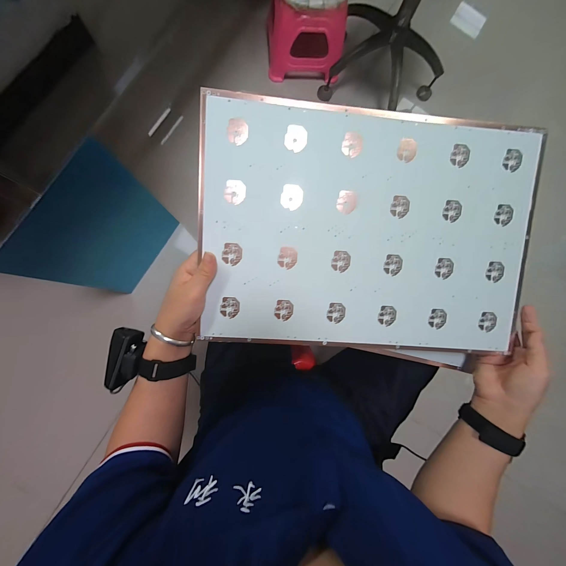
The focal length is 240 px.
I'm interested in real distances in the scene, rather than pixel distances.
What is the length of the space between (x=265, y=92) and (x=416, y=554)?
1191 millimetres

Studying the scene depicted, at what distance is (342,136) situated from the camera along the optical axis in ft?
0.945

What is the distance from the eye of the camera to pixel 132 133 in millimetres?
780

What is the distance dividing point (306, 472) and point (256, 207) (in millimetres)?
289

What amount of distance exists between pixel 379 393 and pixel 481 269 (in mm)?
285

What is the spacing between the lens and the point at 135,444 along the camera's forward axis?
11.42 inches

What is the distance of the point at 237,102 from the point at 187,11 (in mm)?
1133

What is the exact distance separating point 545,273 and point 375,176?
1463 millimetres

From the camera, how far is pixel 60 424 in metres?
1.339

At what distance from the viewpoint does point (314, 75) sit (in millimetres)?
939

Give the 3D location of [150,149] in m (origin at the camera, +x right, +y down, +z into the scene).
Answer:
(-0.459, -0.462, 0.836)

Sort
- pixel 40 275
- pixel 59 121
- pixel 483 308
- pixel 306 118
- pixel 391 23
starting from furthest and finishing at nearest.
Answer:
pixel 59 121 > pixel 391 23 > pixel 40 275 > pixel 483 308 > pixel 306 118

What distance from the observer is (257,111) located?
0.920ft

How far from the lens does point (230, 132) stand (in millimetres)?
280

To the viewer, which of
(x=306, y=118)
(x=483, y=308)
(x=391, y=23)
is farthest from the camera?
(x=391, y=23)

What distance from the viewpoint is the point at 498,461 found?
312mm

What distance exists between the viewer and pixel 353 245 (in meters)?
0.309

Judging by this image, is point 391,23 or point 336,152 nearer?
point 336,152

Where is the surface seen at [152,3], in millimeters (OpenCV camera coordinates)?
(-489, -1048, 903)

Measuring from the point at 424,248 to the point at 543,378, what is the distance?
21.4cm

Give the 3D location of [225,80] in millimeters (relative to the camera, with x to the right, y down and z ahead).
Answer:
(-220, -777, 924)

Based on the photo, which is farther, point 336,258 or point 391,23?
point 391,23

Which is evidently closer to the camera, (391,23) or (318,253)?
(318,253)
